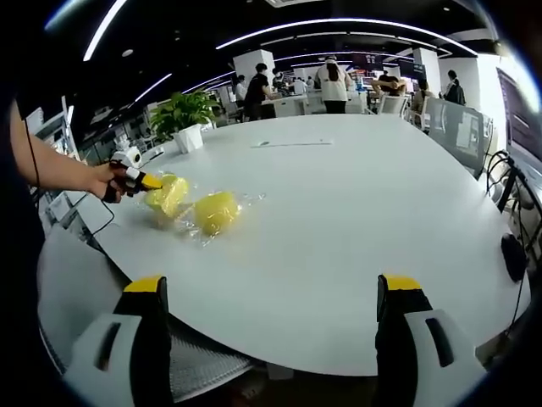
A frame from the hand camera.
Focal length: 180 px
Need depth of the round white table located at x=338, y=220 from the camera. A rough figure will do. Reply in plain English. -> About 10 in.
Estimate the distance that separates the point at x=280, y=354 and the potted plant located at x=184, y=114. A rough figure will do. Reply in plain English. -> Around 36 in, point to point.
Report the depth value at the paper strip located at x=288, y=142. A rough figure will do. Reply in plain English. -> Estimated at 24 in.
does the point at x=289, y=215 sit further than 8.5 in away from the lens -> Yes
Compute the depth of the point at x=311, y=154 in camera coordinates. A rough figure will do. Reply in plain English. -> Approximately 19 in.
Distance between the paper strip located at x=288, y=142 and the point at x=340, y=248 please
A rough figure will do. Reply in plain English. -> The distance is about 19 in.
delta depth the point at x=345, y=80 vs the point at x=340, y=248? A rough figure will do. Reply in plain English. -> About 72 in further away.
How far does the camera sit from the potted plant located at x=184, y=114? A rough figure will do. Reply in plain English. -> Depth: 28 in.
